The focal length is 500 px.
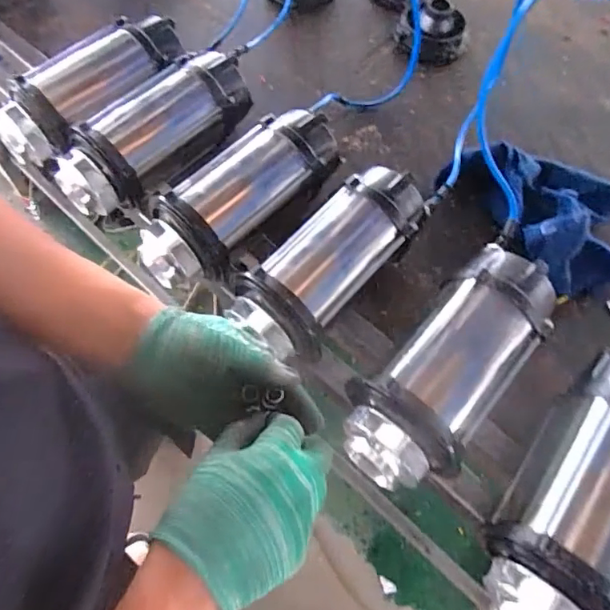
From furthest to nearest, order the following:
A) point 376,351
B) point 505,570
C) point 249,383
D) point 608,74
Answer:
1. point 608,74
2. point 376,351
3. point 505,570
4. point 249,383

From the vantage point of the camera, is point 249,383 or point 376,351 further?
point 376,351

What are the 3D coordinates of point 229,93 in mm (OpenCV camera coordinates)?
(-114, -318, 715)

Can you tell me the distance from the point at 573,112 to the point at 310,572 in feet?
4.031

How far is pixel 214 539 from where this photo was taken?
0.319 m

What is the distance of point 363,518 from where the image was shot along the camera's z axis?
1.398 metres

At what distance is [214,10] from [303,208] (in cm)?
53.7

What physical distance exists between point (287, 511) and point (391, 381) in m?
0.235

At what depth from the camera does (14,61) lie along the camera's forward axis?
89.4 centimetres

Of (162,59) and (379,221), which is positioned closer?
(379,221)

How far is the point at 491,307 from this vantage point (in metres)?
0.596

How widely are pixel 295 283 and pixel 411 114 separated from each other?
45.2cm

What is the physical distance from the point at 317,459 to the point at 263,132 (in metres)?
0.457

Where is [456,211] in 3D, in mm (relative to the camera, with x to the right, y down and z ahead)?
(230, -148, 774)

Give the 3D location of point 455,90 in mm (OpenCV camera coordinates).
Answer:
(273, -398, 904)

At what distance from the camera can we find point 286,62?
90.9 cm

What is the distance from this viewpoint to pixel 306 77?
2.969 feet

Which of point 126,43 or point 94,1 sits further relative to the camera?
point 94,1

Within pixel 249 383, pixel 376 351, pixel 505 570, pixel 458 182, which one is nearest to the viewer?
pixel 249 383

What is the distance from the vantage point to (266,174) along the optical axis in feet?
2.168

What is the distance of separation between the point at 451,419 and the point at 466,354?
0.261ft

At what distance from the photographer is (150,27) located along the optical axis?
0.748 m

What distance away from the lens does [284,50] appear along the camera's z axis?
916mm
